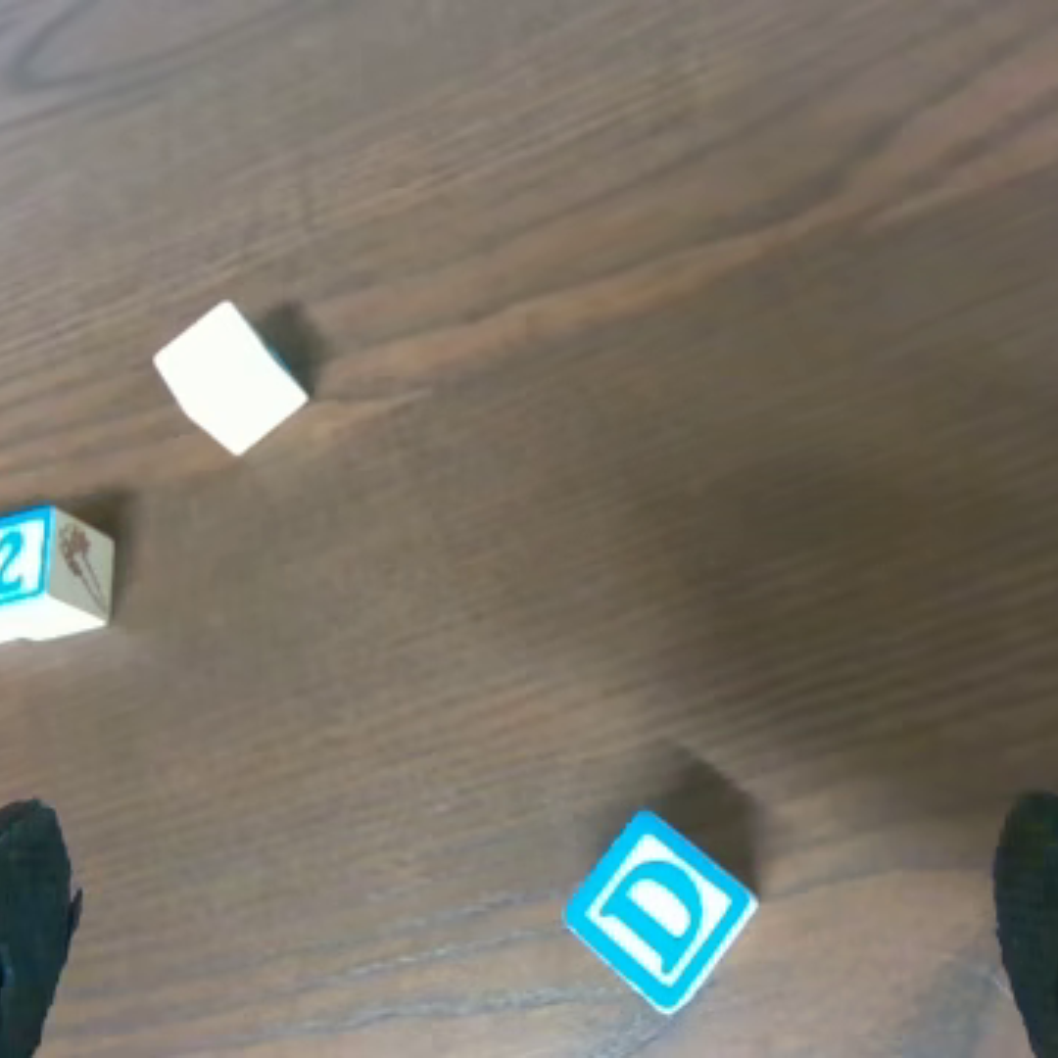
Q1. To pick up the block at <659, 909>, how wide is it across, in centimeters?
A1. Roughly 3.0 cm

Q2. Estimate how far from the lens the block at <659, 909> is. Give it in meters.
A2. Roughly 0.199 m

